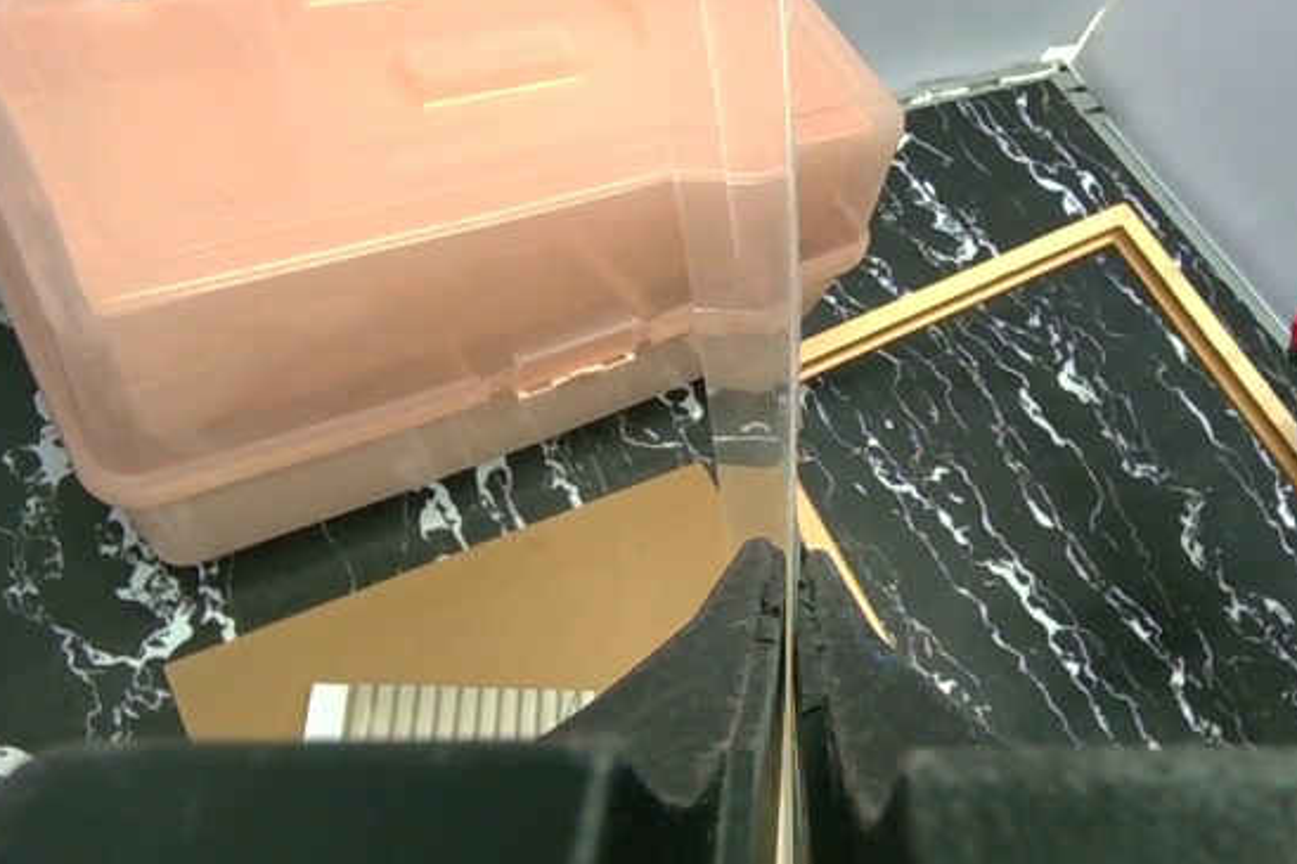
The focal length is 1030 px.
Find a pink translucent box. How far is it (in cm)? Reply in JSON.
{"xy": [330, 155], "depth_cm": 41.3}
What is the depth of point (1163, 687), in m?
0.67
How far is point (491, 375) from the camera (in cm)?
49.1
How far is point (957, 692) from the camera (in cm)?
61.8
